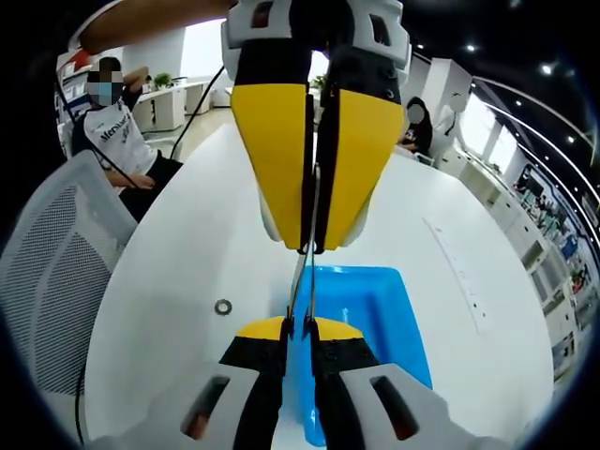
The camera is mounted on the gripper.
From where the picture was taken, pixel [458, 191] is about 26 in away.
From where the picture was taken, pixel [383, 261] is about 11 in away.
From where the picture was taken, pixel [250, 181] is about 15 in away.
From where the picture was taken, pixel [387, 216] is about 15 in away.
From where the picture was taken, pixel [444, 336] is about 8 in away.
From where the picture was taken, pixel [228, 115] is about 124 in away.
